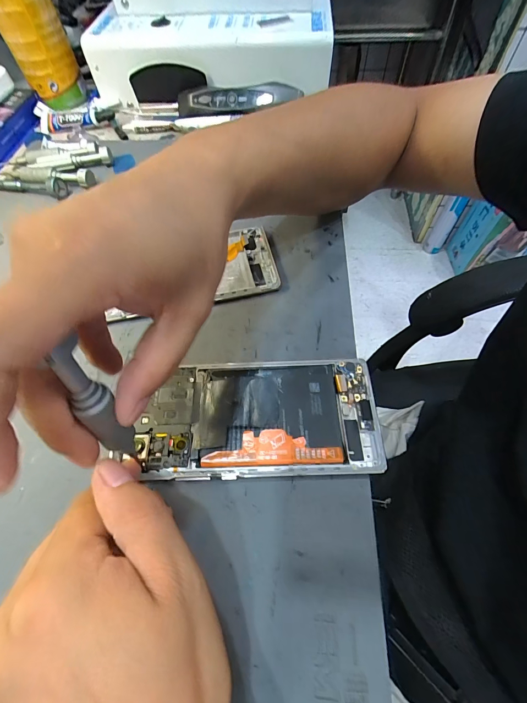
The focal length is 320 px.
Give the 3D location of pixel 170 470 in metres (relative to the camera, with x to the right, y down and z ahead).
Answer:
(-0.053, 0.067, 0.182)

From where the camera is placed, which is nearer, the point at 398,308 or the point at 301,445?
the point at 301,445

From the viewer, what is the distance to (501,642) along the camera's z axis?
23.1 cm

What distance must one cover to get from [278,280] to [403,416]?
1.106 ft

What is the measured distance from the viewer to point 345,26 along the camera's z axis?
1.024m

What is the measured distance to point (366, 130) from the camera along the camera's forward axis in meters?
0.224

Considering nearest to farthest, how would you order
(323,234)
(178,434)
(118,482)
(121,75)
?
(118,482) → (178,434) → (323,234) → (121,75)

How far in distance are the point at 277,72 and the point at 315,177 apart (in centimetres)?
29.0

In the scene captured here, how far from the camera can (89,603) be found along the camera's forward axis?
3.71 inches

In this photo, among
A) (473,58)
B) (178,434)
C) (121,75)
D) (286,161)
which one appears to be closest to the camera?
(286,161)

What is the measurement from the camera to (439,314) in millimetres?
499

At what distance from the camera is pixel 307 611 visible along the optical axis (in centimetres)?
15.4

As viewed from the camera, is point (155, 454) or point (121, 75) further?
point (121, 75)

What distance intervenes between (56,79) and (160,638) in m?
0.572

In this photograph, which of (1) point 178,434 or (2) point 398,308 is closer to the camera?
(1) point 178,434

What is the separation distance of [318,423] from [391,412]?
0.359m

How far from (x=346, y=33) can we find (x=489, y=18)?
0.423 meters

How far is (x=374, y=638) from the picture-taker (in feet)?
0.487

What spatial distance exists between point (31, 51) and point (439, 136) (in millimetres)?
472

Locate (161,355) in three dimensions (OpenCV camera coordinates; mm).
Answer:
(-41, 2, 129)

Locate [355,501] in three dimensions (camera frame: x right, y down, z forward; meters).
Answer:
(0.050, 0.082, 0.176)

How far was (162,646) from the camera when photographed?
0.095 m

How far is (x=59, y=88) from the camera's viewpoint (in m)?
0.411
